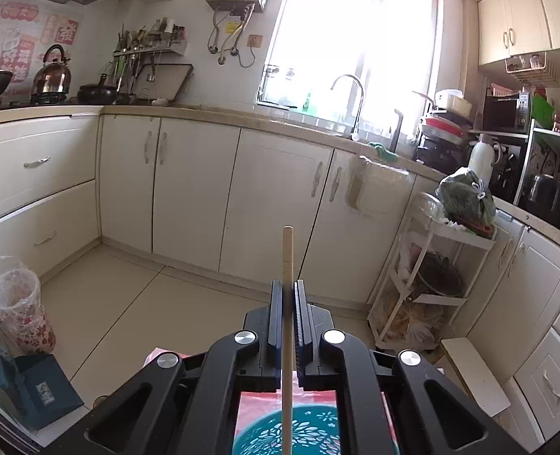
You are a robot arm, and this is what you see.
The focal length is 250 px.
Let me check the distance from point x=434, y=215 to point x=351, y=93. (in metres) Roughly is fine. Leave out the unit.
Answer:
1.00
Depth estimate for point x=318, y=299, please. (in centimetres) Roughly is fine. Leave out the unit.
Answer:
120
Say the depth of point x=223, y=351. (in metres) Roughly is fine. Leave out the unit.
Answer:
0.07
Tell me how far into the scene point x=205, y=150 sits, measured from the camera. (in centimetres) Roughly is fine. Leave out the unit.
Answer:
97
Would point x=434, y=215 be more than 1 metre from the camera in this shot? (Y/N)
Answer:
N
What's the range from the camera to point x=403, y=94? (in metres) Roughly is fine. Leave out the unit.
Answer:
1.33
